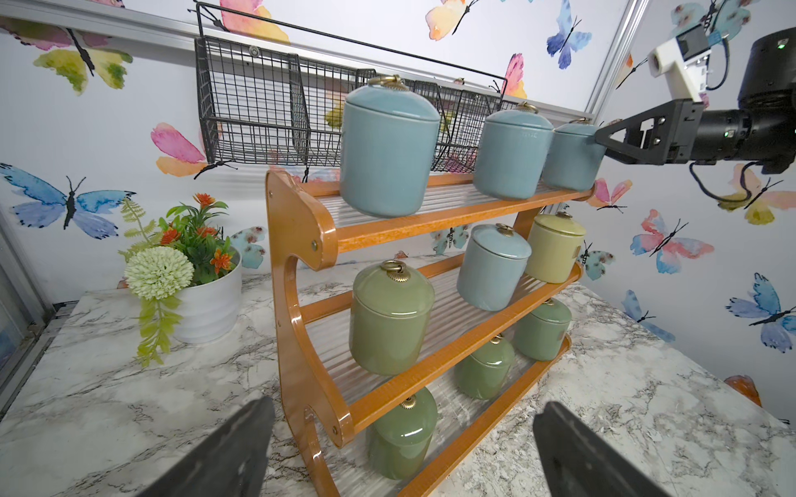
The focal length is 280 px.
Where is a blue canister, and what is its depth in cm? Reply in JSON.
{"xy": [391, 119], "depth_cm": 18.8}
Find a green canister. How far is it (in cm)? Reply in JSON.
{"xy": [394, 292], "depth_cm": 23.7}
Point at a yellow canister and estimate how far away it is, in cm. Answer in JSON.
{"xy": [556, 235], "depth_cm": 42.1}
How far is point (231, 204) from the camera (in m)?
0.509
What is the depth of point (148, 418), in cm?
33.8
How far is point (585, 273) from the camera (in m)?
0.878
